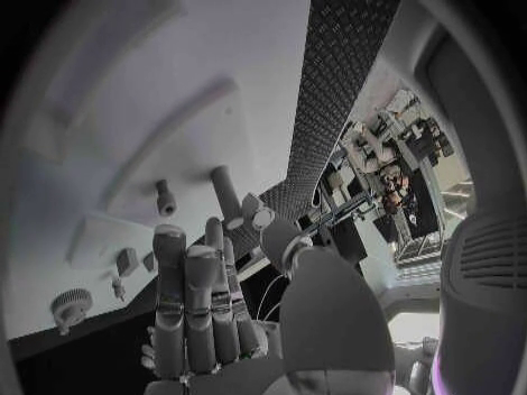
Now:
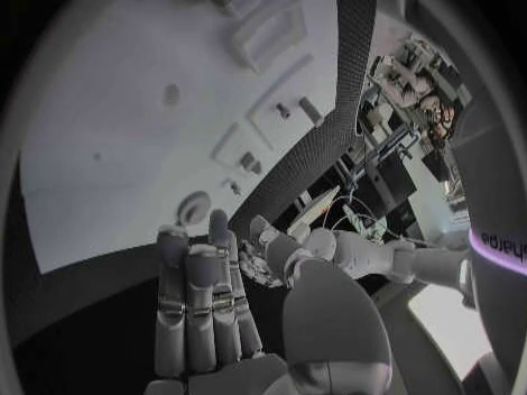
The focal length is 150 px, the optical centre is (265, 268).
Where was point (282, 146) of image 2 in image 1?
[195, 225]
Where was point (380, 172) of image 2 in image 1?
[333, 235]
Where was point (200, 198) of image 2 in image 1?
[72, 299]
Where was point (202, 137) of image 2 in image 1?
[41, 245]
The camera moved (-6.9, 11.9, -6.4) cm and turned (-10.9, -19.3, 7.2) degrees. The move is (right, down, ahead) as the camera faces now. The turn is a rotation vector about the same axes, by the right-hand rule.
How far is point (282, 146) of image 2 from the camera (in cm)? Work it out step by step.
Same point in image 1: (195, 225)
Lens distortion: too large to triangulate
Depth by eye ≈ 26.1 cm
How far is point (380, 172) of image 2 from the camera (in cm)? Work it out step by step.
Same point in image 1: (333, 235)
Lens distortion: too large to triangulate
Depth by eye ≈ 88.9 cm
